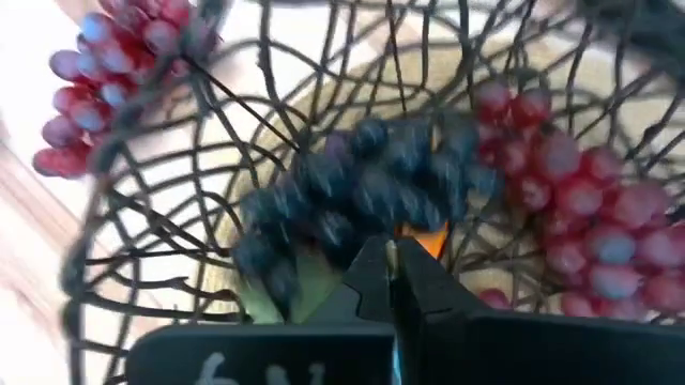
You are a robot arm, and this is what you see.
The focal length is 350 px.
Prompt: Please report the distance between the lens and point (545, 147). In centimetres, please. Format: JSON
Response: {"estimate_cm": 16.8}

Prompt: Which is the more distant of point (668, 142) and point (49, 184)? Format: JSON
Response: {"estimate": "point (49, 184)"}

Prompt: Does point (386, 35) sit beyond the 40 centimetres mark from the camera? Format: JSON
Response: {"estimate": false}

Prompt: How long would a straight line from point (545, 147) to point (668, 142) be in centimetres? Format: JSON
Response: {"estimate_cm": 6.8}

